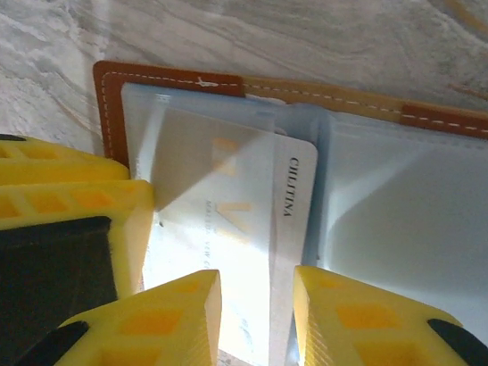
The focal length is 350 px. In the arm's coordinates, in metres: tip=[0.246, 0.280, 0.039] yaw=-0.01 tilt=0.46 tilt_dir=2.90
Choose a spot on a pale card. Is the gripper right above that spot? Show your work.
Pale card: pixel (226, 196)
Going straight down, the gripper lands at: (275, 258)
Error right in the picture ~ -0.016 m
Error up in the picture ~ 0.017 m
Picture right, in the arm's axes = (cos(yaw), sin(yaw)) = (cos(-0.01), sin(-0.01)) = (1.000, -0.010)
Picture up, in the arm's axes = (-sin(yaw), cos(yaw)) = (0.010, 1.000)
Move = error right * picture right + error up * picture up = -0.016 * (1.000, -0.010) + 0.017 * (0.010, 1.000) = (-0.016, 0.017) m
New position = tip + move = (0.246, 0.280) + (-0.016, 0.017) = (0.230, 0.297) m
Distance to move = sqrt((-0.016)**2 + 0.017**2) = 0.023 m
Lined up (within 0.02 m)? 0.023 >= 0.02, so no
